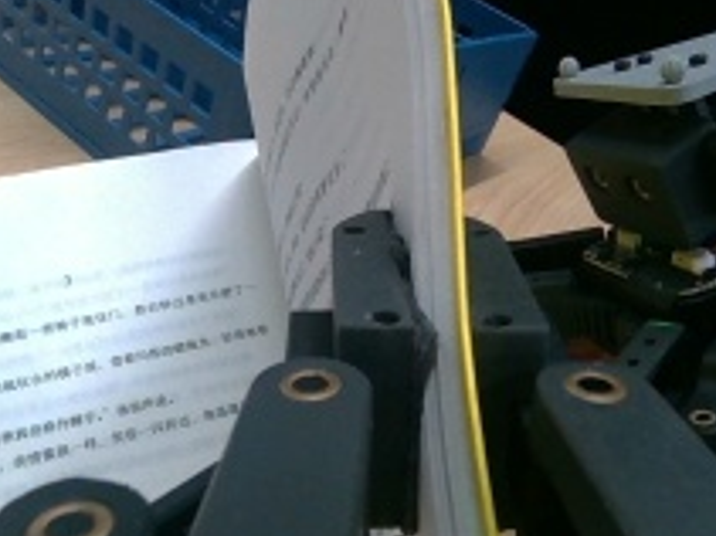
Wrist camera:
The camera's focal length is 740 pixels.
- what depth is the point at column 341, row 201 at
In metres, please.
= 0.145
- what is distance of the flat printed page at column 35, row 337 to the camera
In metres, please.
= 0.196
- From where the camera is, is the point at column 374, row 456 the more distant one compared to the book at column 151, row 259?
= no
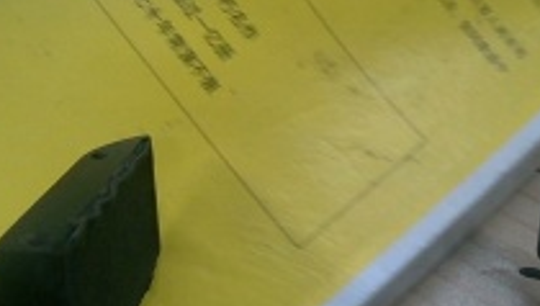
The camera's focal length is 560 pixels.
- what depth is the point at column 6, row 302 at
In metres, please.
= 0.065
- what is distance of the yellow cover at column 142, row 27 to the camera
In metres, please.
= 0.098
